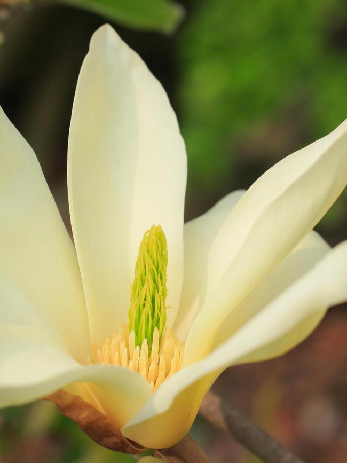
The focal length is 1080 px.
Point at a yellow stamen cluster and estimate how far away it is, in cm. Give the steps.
Pixel: (140, 355)
Edge pixels: (92, 348), (182, 359)
Size in the image = √((182 − 92)² + (359 − 348)²) = 91 px
Actual size ≈ 3.2 cm
Distance from the camera = focal length × actual size ÷ size in the image = 1080 × 3.2 ÷ 91 = 38.0 cm
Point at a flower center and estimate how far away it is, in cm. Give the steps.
Pixel: (146, 320)
Edge pixels: (152, 390), (155, 227)
Size in the image = √((155 − 152)² + (390 − 227)²) = 163 px
Actual size ≈ 5.7 cm
Distance from the camera = focal length × actual size ÷ size in the image = 1080 × 5.7 ÷ 163 = 37.8 cm
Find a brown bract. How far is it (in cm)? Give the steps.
Pixel: (93, 422)
Edge pixels: (52, 393), (140, 452)
Size in the image = √((140 − 52)² + (452 − 393)²) = 106 px
Actual size ≈ 3.2 cm
Distance from the camera = focal length × actual size ÷ size in the image = 1080 × 3.2 ÷ 106 = 32.6 cm
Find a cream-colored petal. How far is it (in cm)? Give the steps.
Pixel: (123, 177)
Edge pixels: (110, 27), (117, 328)
Size in the image = √((117 − 110)² + (328 − 27)²) = 301 px
Actual size ≈ 11.0 cm
Distance from the camera = focal length × actual size ÷ size in the image = 1080 × 11.0 ÷ 301 = 39.5 cm
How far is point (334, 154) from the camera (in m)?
0.330
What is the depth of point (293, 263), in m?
0.375
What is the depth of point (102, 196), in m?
0.390
